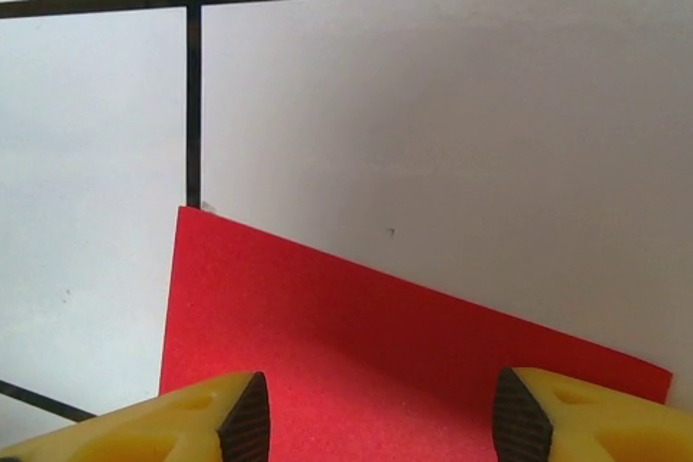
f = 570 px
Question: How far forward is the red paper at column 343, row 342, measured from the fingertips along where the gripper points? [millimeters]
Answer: 14 millimeters along the approach axis.

